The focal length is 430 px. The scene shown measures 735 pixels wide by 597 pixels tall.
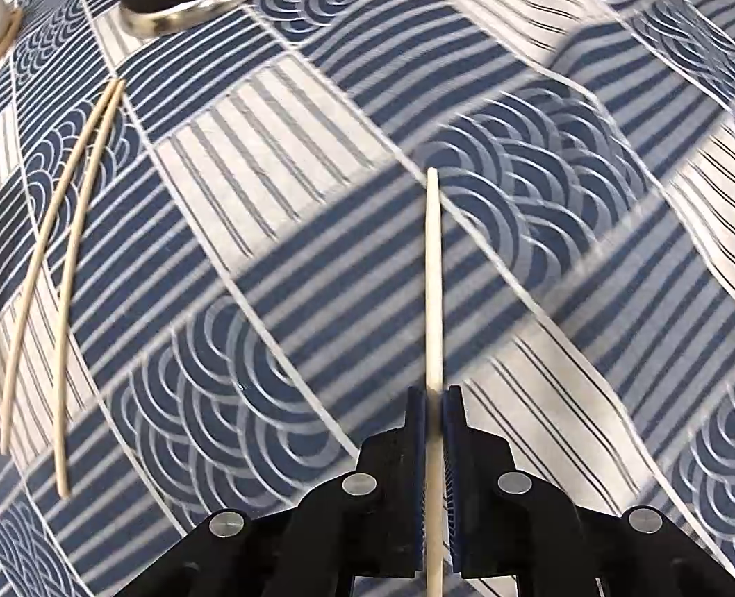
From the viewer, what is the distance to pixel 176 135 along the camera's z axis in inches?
6.27

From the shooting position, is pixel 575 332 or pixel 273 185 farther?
pixel 273 185

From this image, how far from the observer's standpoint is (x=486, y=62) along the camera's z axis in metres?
0.15

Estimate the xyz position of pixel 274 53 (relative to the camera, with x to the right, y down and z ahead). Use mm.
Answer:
(-44, -107, 163)

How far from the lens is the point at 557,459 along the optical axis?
120 millimetres

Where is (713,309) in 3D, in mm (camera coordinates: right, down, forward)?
(128, 5, 122)

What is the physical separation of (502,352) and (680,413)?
7.2 cm

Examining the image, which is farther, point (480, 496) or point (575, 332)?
point (575, 332)

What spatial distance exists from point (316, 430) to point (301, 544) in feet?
0.23

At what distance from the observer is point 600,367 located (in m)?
0.12

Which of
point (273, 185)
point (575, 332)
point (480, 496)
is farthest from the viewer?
point (273, 185)

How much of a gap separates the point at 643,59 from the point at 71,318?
27.8 cm

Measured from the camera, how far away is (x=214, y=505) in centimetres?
13.0

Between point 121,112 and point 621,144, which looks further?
point 121,112

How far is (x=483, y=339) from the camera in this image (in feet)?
0.43

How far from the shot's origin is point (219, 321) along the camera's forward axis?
0.464 feet

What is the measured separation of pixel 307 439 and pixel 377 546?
67 millimetres

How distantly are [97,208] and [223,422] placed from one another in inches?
4.28

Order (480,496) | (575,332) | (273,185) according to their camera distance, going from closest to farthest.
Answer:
(480,496) < (575,332) < (273,185)

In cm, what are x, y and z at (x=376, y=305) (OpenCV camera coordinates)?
(0.3, 0.2, 13.6)

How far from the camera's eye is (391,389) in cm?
13.1

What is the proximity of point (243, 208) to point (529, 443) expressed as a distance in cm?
12.6

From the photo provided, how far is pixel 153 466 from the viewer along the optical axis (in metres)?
0.13
